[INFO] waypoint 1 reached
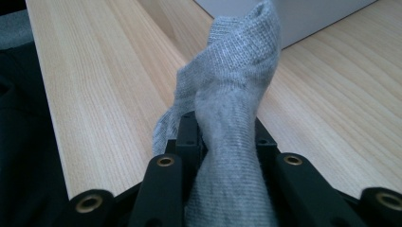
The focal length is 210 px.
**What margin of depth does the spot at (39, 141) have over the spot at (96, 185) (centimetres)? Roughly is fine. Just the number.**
7

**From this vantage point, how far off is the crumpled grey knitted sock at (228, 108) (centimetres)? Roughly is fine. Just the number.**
8

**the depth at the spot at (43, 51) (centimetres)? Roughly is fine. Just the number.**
20

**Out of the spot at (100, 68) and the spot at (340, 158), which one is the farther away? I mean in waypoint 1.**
spot at (100, 68)

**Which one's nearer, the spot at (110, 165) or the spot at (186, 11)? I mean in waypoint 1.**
spot at (110, 165)

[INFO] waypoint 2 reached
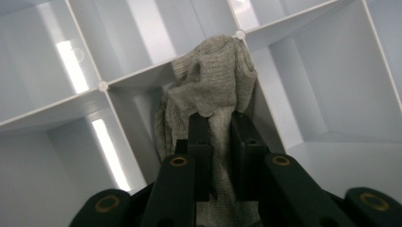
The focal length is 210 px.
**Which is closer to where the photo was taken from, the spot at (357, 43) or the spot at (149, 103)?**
spot at (357, 43)

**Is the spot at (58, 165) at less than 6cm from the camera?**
nope

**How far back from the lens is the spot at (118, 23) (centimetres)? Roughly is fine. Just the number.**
13

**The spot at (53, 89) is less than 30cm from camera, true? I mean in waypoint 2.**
yep

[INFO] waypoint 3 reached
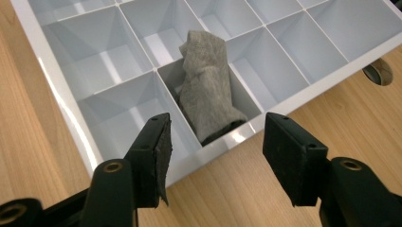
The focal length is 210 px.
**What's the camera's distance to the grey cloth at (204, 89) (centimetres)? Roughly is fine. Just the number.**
16

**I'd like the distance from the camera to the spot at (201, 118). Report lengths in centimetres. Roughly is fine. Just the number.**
16

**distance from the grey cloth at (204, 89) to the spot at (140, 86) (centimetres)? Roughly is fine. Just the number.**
6

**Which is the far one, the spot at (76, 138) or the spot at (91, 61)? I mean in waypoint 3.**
spot at (91, 61)

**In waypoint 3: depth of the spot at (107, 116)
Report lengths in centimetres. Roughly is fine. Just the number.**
19

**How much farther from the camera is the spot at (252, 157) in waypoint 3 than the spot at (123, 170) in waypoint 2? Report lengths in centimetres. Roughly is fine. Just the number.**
8

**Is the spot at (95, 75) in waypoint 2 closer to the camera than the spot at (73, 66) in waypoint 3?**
yep

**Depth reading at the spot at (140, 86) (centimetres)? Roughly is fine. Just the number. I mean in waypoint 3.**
18

